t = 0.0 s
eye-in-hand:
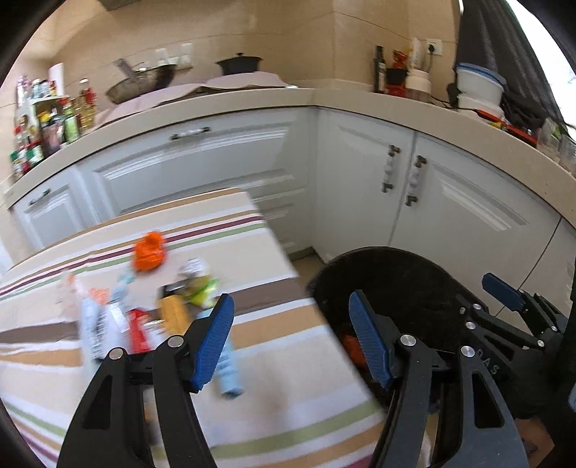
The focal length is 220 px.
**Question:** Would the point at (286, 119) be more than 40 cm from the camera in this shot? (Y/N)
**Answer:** Y

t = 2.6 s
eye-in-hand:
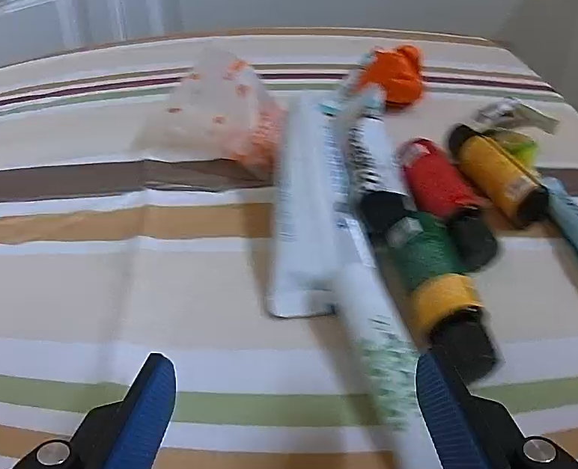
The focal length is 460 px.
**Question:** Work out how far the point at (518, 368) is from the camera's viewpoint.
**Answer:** 14.6 cm

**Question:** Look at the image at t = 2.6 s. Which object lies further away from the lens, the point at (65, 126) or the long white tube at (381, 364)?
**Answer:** the point at (65, 126)

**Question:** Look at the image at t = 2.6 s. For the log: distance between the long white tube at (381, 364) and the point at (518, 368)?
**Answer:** 5.5 cm

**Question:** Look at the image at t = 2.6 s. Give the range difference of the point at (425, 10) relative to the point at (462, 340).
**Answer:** 53.5 cm

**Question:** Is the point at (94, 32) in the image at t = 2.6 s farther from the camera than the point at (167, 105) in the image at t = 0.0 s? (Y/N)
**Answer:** Y

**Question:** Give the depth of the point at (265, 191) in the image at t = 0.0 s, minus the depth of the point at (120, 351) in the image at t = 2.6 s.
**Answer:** 61.2 cm

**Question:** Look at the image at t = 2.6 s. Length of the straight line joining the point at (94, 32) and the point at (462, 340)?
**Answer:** 73.2 cm

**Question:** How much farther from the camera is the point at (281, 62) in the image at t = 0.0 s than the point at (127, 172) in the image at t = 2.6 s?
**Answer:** 68.0 cm

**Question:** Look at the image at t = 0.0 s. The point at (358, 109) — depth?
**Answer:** 47.1 cm

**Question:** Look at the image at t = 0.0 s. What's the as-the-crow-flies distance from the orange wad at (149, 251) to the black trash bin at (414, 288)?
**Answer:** 41.3 cm

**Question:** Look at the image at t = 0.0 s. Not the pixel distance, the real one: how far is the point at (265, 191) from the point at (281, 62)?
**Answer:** 82.8 cm

